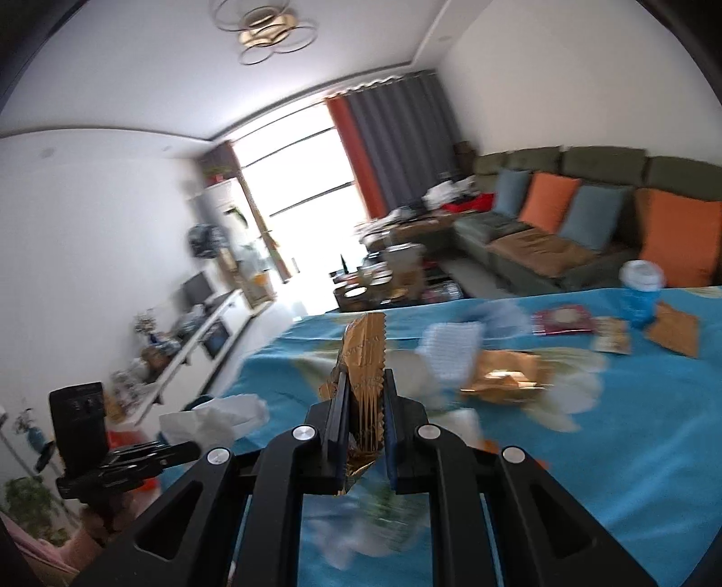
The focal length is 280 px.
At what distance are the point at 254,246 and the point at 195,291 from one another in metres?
1.13

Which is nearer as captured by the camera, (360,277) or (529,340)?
(529,340)

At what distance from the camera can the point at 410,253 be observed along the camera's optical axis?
1195 mm

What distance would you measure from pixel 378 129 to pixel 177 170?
2734 mm

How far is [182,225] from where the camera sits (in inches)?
105.51

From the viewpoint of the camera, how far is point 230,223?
3.20 m

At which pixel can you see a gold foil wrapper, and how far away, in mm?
[363, 361], 127 mm

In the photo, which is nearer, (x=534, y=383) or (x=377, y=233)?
(x=534, y=383)

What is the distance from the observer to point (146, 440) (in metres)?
1.20

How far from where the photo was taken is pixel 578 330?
0.912ft

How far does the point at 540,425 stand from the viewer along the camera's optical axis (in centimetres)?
21.1

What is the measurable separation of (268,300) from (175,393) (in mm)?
2039

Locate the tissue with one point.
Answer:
[217,418]

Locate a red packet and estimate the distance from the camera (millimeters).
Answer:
(562, 319), 309 millimeters

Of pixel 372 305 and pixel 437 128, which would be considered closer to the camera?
pixel 372 305

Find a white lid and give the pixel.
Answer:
(641, 274)

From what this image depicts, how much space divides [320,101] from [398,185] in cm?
168.0

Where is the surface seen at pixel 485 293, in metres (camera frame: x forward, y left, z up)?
(1.760, -0.819, 0.134)

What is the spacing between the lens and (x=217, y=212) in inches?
120.55

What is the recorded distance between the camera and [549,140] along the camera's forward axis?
4.893 feet

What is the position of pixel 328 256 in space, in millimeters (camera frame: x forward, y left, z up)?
(4226, 563, 879)
